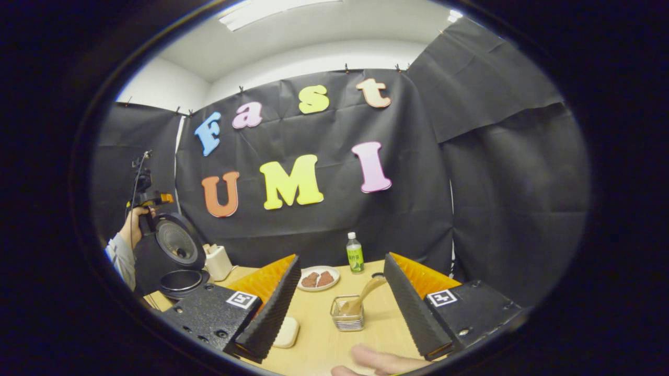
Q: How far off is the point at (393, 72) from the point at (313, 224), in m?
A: about 1.424 m
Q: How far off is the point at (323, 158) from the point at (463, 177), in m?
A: about 0.806 m
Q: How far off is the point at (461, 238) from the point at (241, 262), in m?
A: about 1.382 m
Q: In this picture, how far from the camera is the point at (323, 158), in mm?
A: about 969 mm
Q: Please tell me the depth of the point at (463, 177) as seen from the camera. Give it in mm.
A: about 713 mm
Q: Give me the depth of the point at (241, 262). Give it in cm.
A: about 89.7 cm
